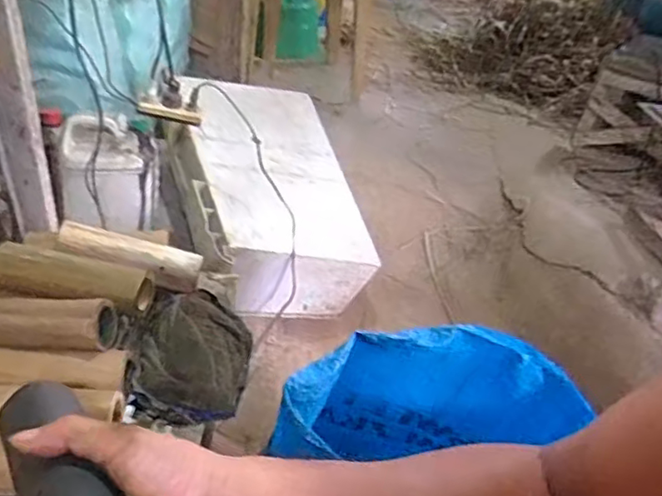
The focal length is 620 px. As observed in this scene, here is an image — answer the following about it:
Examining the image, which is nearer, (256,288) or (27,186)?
(27,186)

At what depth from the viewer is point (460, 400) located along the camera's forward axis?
75.1 centimetres

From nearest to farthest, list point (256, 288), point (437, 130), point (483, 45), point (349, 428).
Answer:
point (349, 428) < point (256, 288) < point (437, 130) < point (483, 45)

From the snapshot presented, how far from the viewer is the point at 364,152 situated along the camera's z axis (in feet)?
5.38

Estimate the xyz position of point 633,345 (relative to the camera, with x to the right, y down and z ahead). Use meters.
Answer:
(0.631, 0.205, 1.328)

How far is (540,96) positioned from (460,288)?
895mm

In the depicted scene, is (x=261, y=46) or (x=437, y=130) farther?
(x=261, y=46)

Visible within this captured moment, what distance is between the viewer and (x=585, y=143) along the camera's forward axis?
1.75 meters

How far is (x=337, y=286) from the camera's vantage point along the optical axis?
48.56 inches

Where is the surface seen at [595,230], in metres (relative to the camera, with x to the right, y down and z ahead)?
(0.582, -0.038, 1.394)

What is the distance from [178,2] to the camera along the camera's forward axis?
1.61 meters

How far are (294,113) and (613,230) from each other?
75.3 cm

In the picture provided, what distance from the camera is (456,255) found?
1.47m

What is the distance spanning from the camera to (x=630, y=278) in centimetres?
128.1

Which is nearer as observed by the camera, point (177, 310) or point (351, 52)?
point (177, 310)

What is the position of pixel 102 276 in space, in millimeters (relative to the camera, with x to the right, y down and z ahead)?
(-255, 32, 674)

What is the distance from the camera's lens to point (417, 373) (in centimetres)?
73.9

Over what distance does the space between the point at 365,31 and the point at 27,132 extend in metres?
1.99

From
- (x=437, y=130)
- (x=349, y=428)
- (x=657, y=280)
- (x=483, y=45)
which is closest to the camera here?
(x=349, y=428)

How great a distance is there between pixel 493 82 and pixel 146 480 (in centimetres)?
196.4

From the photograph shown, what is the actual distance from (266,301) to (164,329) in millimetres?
480

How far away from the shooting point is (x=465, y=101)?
1.97m

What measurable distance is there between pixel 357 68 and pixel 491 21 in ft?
1.62
